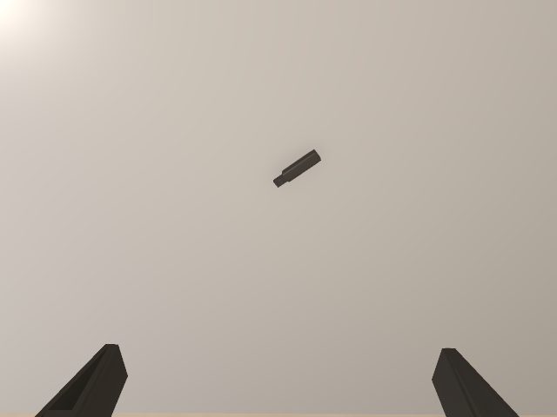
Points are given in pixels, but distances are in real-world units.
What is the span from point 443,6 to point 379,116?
3.71 inches

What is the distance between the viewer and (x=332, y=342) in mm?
471

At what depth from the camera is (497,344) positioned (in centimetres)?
46.0

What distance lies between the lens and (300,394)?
0.526m

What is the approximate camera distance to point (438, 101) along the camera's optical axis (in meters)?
0.318

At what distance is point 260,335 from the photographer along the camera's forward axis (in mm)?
470

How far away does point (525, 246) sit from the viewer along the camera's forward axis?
387 mm

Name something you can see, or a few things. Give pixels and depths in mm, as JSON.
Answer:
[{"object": "plug", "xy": [298, 168], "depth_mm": 343}]

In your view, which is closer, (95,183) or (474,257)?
(95,183)

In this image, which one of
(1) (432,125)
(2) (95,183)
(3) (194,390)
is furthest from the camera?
(3) (194,390)

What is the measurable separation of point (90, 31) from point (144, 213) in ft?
0.569

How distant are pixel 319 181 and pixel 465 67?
15.6cm

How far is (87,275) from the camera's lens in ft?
1.417

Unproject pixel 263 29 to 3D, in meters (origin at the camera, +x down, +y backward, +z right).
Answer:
(-0.145, -0.296, -0.012)

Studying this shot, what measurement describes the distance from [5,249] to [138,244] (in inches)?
6.17

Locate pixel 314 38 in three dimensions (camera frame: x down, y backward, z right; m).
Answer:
(-0.138, -0.298, 0.029)

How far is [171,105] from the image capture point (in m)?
0.329

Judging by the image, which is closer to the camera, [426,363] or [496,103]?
[496,103]
